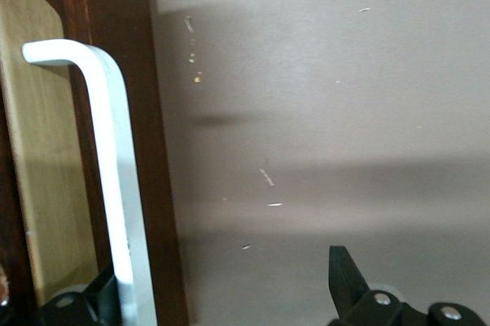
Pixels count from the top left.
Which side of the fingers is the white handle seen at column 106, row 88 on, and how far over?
left by 45mm

